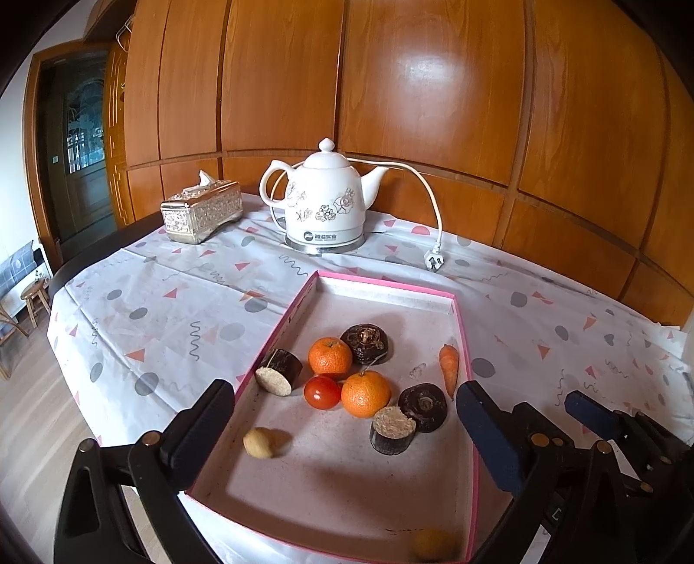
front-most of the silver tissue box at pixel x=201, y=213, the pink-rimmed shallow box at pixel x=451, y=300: The pink-rimmed shallow box
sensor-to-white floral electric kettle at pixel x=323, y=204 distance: 40.9 cm
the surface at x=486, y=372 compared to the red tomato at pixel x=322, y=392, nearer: The red tomato at pixel x=322, y=392
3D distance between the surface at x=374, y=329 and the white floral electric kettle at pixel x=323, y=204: 24.5 cm
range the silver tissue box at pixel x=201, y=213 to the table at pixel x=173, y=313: 26.5 cm
